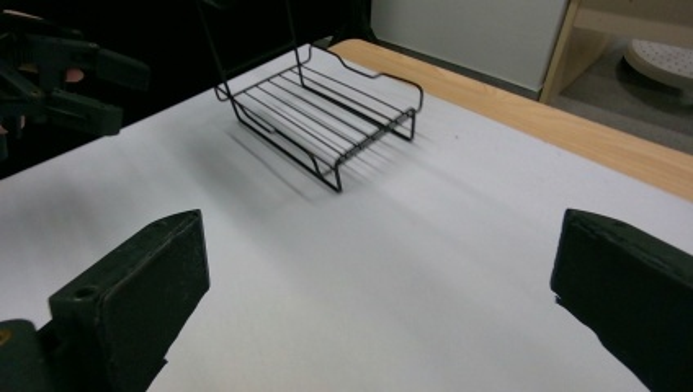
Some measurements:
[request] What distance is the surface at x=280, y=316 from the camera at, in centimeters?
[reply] 26.3 centimeters
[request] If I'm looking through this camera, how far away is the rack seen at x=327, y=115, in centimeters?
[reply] 44.1 centimeters
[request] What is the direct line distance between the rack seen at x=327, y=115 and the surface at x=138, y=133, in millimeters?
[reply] 248 millimeters
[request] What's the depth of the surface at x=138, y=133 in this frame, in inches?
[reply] 18.0 inches
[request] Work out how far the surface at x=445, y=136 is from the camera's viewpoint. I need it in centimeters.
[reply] 39.0 centimeters
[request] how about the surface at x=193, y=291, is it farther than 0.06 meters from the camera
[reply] yes
